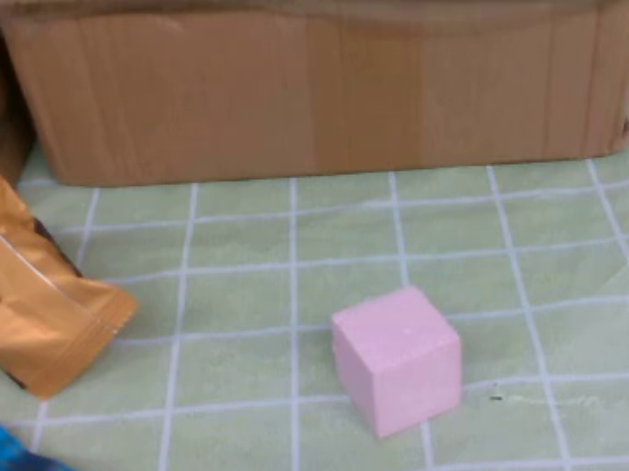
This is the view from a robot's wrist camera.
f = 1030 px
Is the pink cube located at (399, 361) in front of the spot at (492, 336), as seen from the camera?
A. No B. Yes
B. Yes

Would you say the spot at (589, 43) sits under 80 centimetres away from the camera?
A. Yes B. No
A. Yes

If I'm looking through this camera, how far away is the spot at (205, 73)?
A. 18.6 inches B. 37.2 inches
A. 18.6 inches

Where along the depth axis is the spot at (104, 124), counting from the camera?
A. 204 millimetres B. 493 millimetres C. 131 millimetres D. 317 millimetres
B. 493 millimetres

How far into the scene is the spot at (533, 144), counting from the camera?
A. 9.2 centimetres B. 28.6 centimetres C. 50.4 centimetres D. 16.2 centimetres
C. 50.4 centimetres

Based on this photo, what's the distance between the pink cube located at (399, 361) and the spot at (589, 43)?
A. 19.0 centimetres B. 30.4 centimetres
A. 19.0 centimetres

